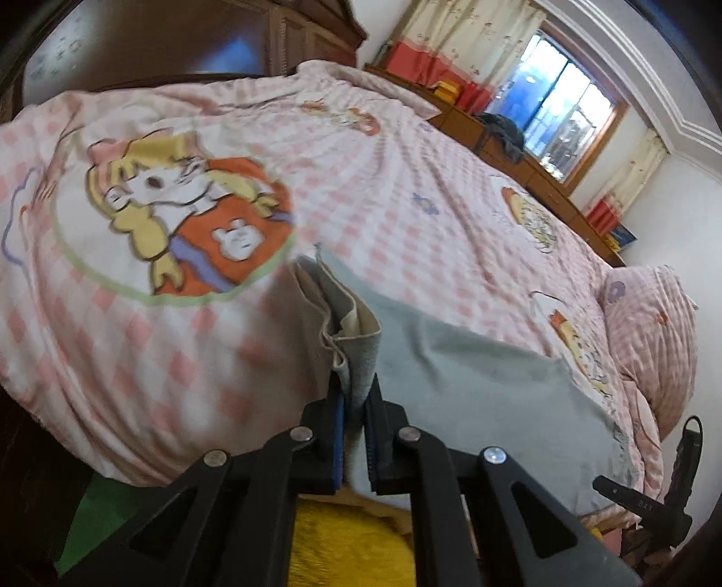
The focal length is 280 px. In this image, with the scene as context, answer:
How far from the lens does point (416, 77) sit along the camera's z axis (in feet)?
5.449

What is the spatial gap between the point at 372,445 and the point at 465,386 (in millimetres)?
166

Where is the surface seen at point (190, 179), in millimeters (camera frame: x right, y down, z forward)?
(-159, -129, 221)

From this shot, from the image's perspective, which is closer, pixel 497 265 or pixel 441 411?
pixel 441 411

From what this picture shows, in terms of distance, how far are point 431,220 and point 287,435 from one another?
1.373 ft

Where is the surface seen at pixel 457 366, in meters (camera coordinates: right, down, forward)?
(0.094, 0.050, 0.224)

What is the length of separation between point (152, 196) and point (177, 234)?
0.058 metres

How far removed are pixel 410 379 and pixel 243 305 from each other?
12.8cm

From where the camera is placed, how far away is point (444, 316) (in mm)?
265

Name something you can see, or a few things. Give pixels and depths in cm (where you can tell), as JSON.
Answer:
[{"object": "window", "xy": [555, 113]}, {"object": "pants", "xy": [358, 361], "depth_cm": 10.2}, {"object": "pink pillow", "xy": [649, 333]}]

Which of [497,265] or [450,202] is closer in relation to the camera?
[497,265]

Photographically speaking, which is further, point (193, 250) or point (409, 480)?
point (193, 250)

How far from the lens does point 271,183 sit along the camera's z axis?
27.5 cm

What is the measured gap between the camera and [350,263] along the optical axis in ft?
0.807

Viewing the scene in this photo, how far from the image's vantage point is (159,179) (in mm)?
200

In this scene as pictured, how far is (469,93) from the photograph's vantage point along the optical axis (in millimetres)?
1694

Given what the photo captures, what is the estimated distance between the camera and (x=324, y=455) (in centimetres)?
7.1

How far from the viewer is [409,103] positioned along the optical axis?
85.6 centimetres
